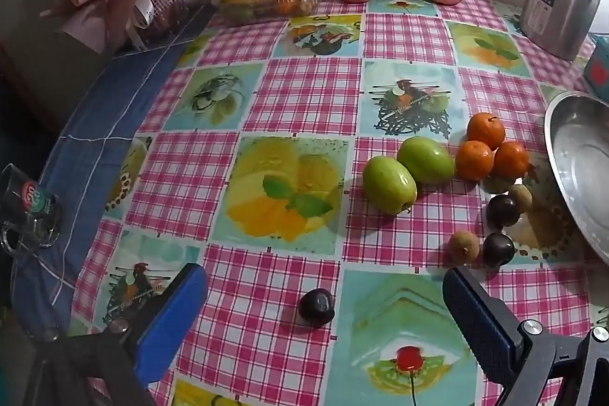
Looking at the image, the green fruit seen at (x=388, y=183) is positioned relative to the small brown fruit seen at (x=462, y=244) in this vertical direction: up.
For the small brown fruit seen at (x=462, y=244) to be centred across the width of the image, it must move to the left.
